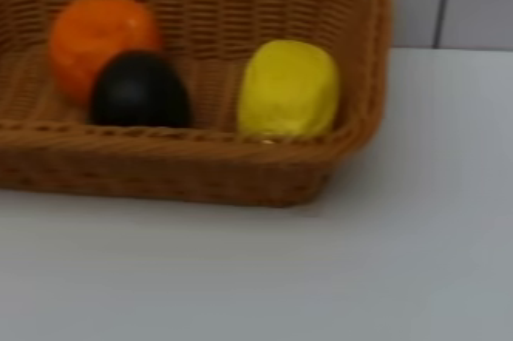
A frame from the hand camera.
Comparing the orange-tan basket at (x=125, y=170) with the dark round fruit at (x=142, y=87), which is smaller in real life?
the dark round fruit
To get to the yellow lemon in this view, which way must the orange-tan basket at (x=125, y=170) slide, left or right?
right
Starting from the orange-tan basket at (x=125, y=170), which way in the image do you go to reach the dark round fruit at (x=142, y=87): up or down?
up
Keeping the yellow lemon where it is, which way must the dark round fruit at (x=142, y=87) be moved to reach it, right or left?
right
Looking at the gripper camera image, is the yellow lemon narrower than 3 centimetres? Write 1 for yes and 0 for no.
0
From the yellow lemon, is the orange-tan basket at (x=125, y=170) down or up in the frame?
down
